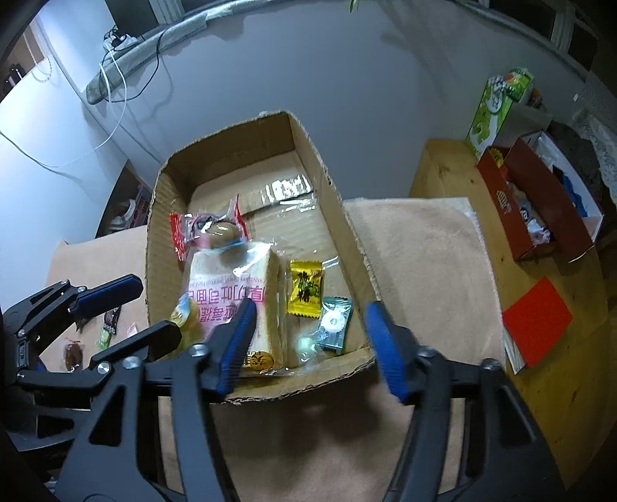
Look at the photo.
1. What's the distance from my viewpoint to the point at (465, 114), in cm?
About 49.7 cm.
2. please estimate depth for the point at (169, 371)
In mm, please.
About 62 mm.
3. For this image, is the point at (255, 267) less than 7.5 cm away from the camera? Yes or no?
No.
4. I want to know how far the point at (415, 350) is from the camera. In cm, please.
About 7.6 cm.
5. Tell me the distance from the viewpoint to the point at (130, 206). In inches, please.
About 25.6 in.
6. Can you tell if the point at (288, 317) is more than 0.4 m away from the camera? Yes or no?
No.
